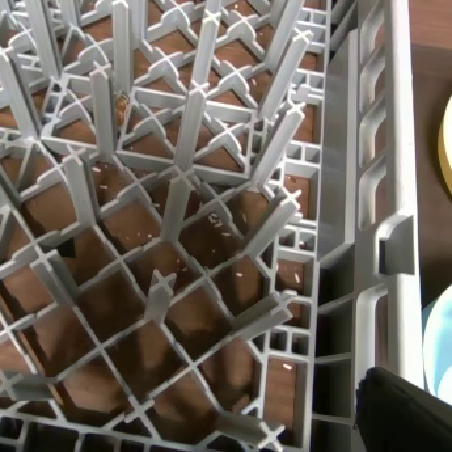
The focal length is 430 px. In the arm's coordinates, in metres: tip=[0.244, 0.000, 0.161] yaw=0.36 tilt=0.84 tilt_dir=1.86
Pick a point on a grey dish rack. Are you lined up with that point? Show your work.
Grey dish rack: pixel (372, 205)
Going straight down, the gripper lands at: (139, 398)
Error right in the image ≈ 0.124 m
Error up in the image ≈ 0.101 m
Image right, in the arm's axes = (cos(yaw), sin(yaw)) = (cos(0.36), sin(0.36)) = (0.936, 0.352)
Image up, in the arm's axes = (-sin(yaw), cos(yaw)) = (-0.352, 0.936)
Move = error right × image right + error up × image up = 0.124 × (0.936, 0.352) + 0.101 × (-0.352, 0.936) = (0.081, 0.138) m
New position = tip + move = (0.244, 0.000) + (0.081, 0.138) = (0.325, 0.138) m
Length of the move = √(0.081² + 0.138²) = 0.160 m
Lined up (within 0.02 m)? 0.160 ≥ 0.02, so no
